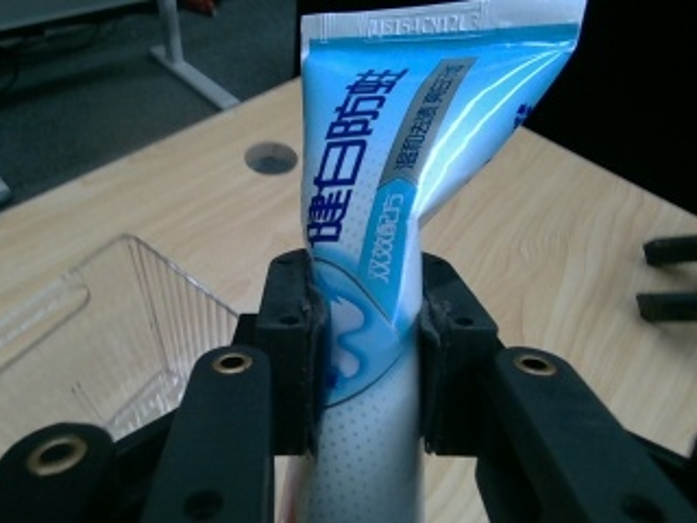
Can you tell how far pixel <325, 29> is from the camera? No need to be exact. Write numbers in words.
One hundred six millimetres
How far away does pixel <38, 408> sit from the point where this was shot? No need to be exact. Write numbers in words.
Two hundred seven millimetres
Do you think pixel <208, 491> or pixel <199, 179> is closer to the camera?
Pixel <208, 491>
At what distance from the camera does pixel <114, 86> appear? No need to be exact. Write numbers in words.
One thousand five hundred twenty-eight millimetres
